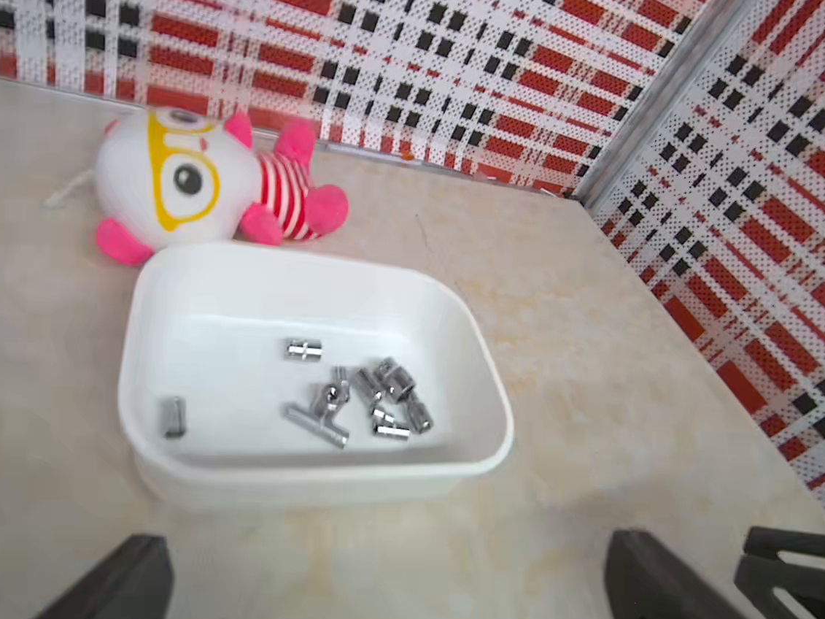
depth to the white storage box at x=225, y=298 (inches) = 15
